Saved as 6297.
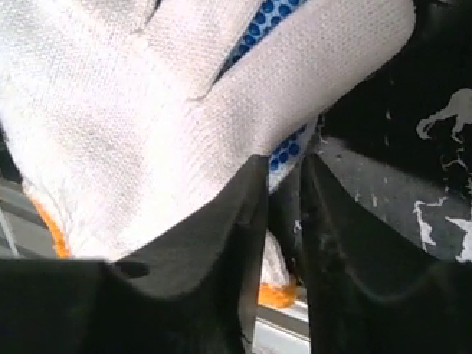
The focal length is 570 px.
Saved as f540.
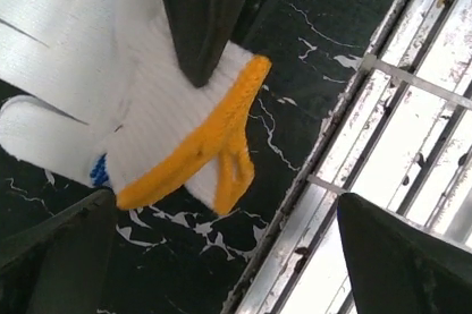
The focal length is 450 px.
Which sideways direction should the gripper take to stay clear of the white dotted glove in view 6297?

right

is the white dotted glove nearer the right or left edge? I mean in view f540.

left

